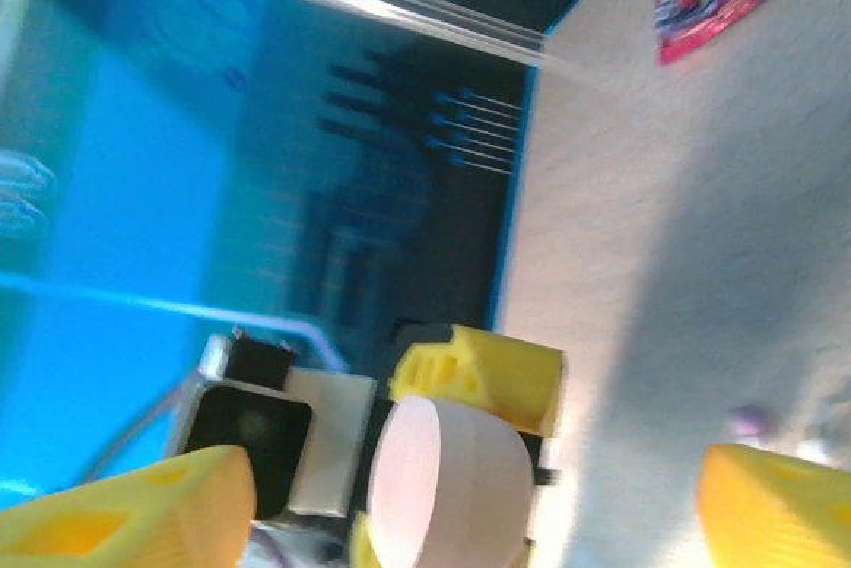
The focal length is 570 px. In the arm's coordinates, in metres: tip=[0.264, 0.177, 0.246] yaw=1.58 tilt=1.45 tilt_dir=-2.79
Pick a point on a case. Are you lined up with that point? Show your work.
Case: at (443, 491)
Going straight down, the gripper lands: right of the image
Error right in the image ≈ -0.024 m
Error up in the image ≈ 0.006 m
Image right, in the arm's axes = (cos(yaw), sin(yaw)) = (cos(1.58), sin(1.58)) = (-0.009, 1.000)
Image up, in the arm's axes = (-sin(yaw), cos(yaw)) = (-1.000, -0.009)
Move = error right × image right + error up × image up = -0.024 × (-0.009, 1.000) + 0.006 × (-1.000, -0.009) = (-0.006, -0.024) m
New position = tip + move = (0.264, 0.177) + (-0.006, -0.024) = (0.258, 0.153) m
Length of the move = √((-0.006)² + (-0.024)²) = 0.025 m
Lined up (within 0.02 m)? 0.025 ≥ 0.02, so no
